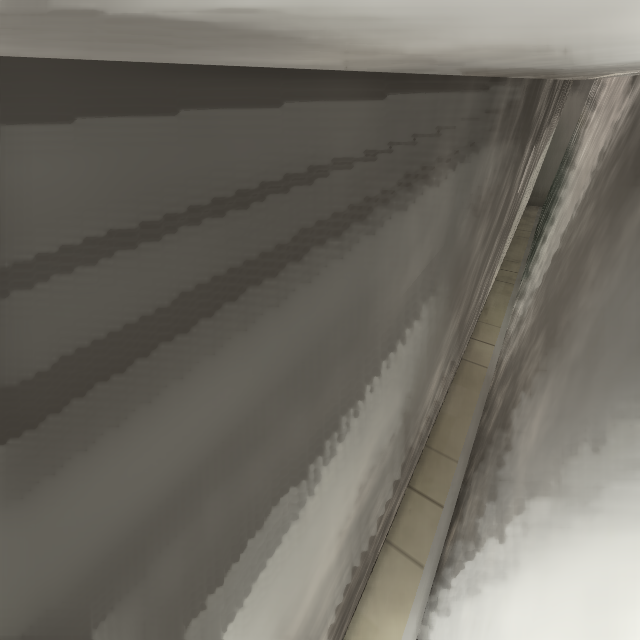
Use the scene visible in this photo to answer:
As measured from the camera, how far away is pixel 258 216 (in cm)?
9.1

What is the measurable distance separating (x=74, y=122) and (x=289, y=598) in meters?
0.370

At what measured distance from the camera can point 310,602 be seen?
365mm

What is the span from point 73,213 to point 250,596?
24.1 cm

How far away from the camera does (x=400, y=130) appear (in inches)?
6.05

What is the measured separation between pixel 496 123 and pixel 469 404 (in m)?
2.114

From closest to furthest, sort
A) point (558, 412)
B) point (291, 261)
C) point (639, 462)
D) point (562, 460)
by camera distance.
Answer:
point (291, 261) < point (639, 462) < point (562, 460) < point (558, 412)

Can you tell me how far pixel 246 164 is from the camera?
8.2 cm

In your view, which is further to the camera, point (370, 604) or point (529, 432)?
point (370, 604)

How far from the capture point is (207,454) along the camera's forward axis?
108 millimetres

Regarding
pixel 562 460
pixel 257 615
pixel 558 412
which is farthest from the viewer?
pixel 558 412

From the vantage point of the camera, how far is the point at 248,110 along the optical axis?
0.077 metres

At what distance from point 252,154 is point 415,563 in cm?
187.0

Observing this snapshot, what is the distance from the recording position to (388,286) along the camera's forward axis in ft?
0.723

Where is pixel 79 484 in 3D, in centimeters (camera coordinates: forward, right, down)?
(7.1, -5.9, 4.0)

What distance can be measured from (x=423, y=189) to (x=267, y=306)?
0.170 metres

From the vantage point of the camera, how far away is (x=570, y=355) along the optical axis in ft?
2.157

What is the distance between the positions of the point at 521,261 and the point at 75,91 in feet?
15.121

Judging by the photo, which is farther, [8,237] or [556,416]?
[556,416]

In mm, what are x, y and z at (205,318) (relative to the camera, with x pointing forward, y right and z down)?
(87, -34, 0)

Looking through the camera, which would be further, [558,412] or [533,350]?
[533,350]

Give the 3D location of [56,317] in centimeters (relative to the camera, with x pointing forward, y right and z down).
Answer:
(5.7, -5.1, 0.0)

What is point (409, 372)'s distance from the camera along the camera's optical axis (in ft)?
1.409
